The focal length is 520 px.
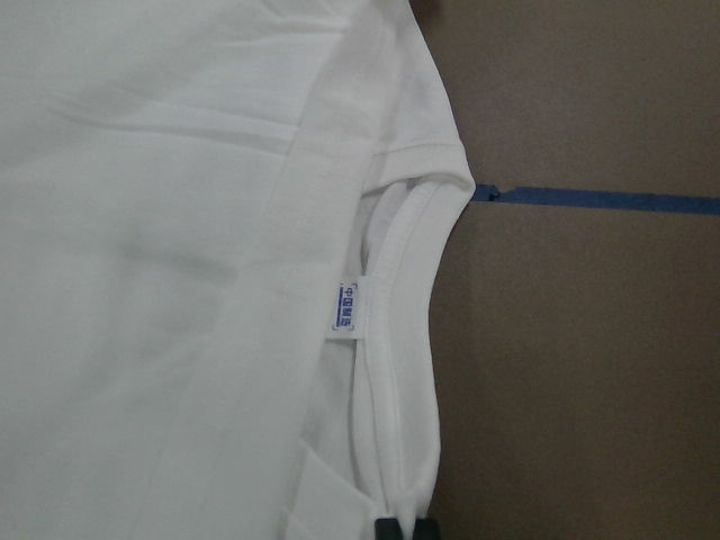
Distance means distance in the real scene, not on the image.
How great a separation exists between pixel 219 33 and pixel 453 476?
264 millimetres

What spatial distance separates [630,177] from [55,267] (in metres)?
0.285

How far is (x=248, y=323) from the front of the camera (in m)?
0.234

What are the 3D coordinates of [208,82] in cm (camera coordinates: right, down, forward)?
(-8.4, -10.2, 28.6)

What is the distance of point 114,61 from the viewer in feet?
0.967

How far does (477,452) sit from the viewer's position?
0.690 ft

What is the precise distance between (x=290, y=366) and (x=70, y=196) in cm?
14.4

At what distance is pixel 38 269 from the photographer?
9.52 inches

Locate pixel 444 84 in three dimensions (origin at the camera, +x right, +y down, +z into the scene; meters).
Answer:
(0.047, -0.103, 0.293)

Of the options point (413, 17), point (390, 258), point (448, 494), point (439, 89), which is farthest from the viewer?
point (413, 17)

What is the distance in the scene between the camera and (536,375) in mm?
223

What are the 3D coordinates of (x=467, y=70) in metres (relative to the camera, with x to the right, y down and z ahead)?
(0.061, -0.114, 0.298)

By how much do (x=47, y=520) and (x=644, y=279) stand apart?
272 millimetres

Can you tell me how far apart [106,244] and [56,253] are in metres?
0.023

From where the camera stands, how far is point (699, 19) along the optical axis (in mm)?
315

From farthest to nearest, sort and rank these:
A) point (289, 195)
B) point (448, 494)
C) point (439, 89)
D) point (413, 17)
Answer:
point (413, 17)
point (439, 89)
point (289, 195)
point (448, 494)

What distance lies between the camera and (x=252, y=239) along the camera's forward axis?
251 mm

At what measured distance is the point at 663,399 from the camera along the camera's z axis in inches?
8.62

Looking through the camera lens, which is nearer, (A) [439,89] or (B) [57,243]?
(B) [57,243]

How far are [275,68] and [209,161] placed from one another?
71mm

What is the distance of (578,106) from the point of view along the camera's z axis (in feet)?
0.940

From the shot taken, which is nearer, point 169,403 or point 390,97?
point 169,403

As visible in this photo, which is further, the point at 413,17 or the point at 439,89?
the point at 413,17
